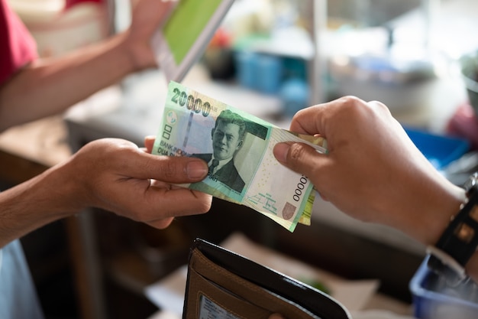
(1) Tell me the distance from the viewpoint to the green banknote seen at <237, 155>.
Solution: 60.9cm
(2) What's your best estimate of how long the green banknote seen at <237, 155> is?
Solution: 13.2cm
